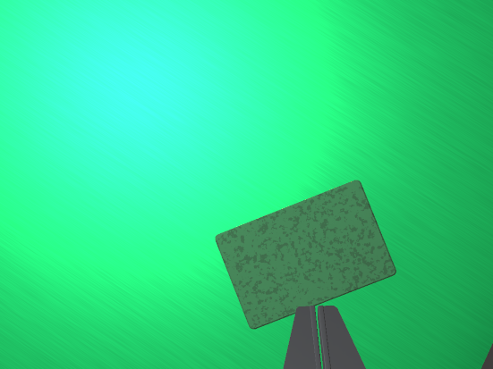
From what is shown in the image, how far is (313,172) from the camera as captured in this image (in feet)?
1.427

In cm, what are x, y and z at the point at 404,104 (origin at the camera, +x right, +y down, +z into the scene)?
(11.2, -5.6, 43.2)

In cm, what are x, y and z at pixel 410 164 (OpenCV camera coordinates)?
(11.6, -1.4, 43.0)

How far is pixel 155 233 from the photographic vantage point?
1.451ft

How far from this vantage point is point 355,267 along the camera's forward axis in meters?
0.406

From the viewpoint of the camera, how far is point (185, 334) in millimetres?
438

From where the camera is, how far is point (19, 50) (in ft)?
1.490

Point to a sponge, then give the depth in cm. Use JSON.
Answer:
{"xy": [305, 254], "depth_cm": 40.9}

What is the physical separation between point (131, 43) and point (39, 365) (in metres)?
0.243

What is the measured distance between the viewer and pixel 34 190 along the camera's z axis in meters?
0.450

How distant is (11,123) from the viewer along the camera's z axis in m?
0.453

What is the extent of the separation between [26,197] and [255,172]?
6.62 inches

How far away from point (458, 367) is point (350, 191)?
0.482 ft

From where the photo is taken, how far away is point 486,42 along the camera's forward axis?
16.87 inches

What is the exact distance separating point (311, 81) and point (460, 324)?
0.655 ft
